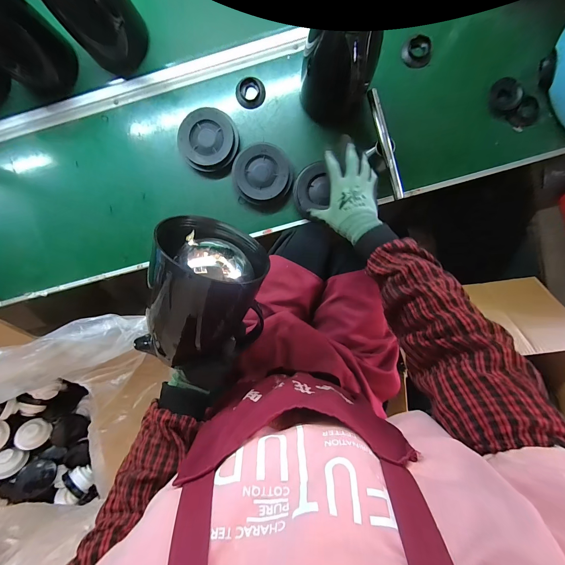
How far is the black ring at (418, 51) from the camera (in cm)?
52.7
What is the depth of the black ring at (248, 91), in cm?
55.2
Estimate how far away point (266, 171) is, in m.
0.539
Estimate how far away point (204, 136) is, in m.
0.534
